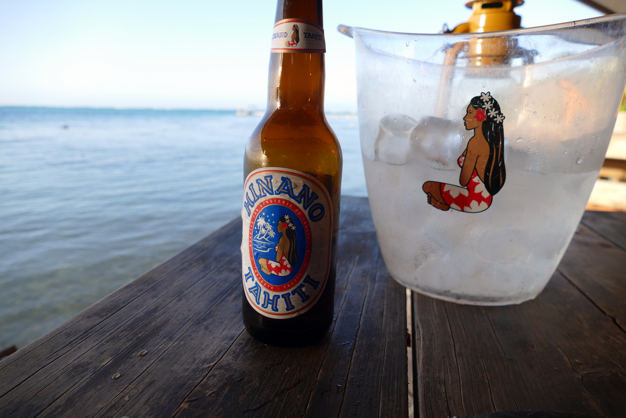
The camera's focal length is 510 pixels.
Determine the physical width of the oval bottle label at (285, 241). Answer in metres. Roughly is fine. Answer in JSON. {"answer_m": 0.06}
How long is it, the oval bottle label at (285, 241) in metres? Roughly is fine. Answer in JSON. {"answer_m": 0.10}
Find the true width of the ice cube at (439, 141). Answer in metres. Roughly is fine. Answer in JSON. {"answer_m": 0.03}
